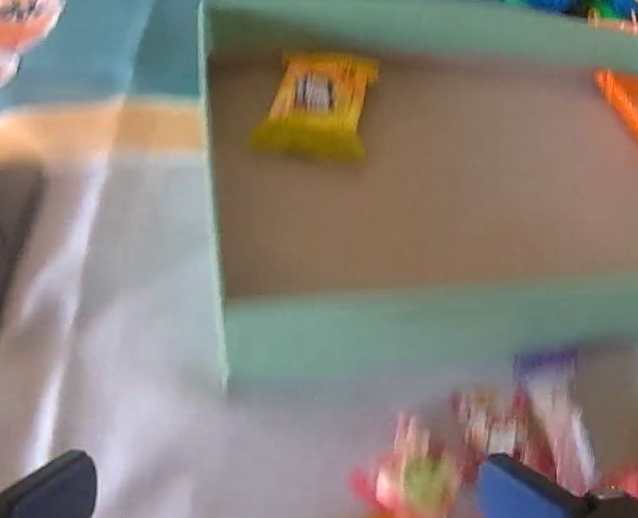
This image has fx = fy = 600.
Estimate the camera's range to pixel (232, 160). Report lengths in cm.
Roughly 33.6 centimeters.
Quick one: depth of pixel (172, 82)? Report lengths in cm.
Roughly 37.8 centimeters.
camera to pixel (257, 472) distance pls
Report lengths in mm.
Roughly 229 millimeters.
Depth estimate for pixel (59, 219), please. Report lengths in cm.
Roughly 29.8 centimeters.
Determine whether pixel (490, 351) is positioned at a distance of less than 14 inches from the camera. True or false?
True.
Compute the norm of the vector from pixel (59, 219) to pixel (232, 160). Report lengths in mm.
Roughly 102 millimeters.
